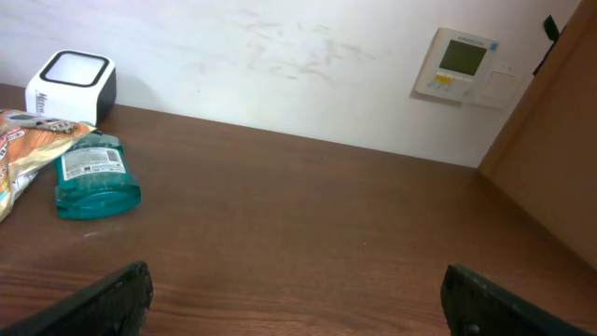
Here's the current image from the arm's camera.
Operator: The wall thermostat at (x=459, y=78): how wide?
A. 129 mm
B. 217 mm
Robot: A
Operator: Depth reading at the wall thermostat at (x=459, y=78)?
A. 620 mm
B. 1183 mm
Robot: A
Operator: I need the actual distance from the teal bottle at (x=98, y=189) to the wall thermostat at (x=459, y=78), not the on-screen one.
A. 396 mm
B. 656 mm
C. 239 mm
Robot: B
